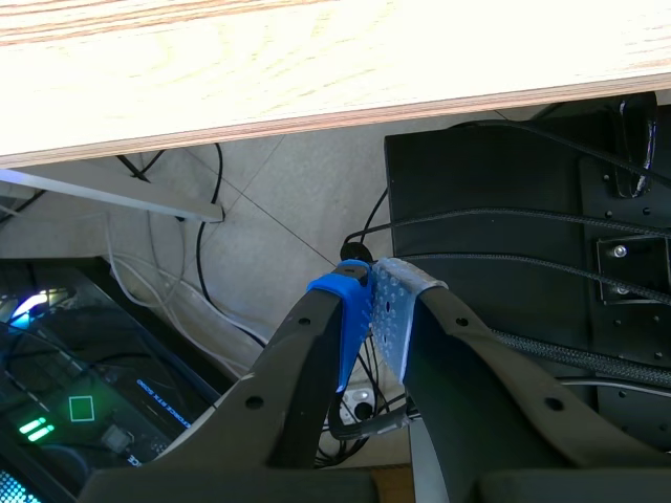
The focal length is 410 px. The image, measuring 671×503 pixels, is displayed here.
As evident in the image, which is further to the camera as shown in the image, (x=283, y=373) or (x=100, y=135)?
(x=100, y=135)

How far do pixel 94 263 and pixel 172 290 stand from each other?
16.2cm

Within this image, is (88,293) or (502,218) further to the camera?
(88,293)

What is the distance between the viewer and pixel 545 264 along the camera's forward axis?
0.350 meters

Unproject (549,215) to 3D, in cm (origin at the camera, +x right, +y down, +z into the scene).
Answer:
(17.9, -3.8, 34.7)

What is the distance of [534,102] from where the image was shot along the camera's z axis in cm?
13.6

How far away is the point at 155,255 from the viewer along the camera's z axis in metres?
0.905

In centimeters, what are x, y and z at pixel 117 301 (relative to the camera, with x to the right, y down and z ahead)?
(-42.9, 8.0, 79.7)

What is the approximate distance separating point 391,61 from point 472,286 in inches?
10.41

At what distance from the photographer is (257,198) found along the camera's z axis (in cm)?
88.1

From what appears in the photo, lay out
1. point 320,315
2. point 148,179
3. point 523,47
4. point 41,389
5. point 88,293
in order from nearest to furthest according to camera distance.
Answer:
point 320,315 < point 523,47 < point 41,389 < point 88,293 < point 148,179

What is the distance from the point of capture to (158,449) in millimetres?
710

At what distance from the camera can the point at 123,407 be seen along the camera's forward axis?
71.6cm

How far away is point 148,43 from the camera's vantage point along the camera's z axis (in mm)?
138

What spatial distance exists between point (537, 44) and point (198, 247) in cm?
85.2

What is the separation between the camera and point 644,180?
0.325 meters

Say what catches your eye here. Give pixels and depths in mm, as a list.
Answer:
- table (316, 63): 134 mm

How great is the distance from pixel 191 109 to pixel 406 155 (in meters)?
0.254
